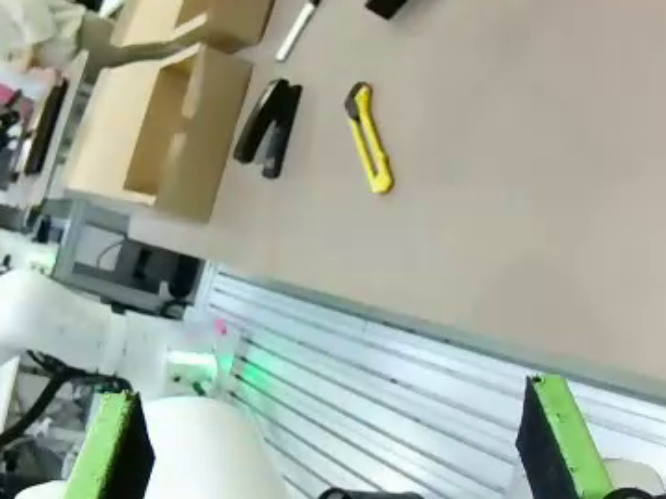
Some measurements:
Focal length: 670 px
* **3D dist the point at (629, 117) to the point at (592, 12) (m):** 0.10
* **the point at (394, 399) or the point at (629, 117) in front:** point at (629, 117)
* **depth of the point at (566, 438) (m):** 0.11
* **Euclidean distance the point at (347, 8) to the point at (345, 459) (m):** 0.48
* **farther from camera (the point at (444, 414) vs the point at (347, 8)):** point at (347, 8)
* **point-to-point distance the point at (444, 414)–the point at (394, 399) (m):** 0.05
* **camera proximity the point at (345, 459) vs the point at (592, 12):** point at (592, 12)
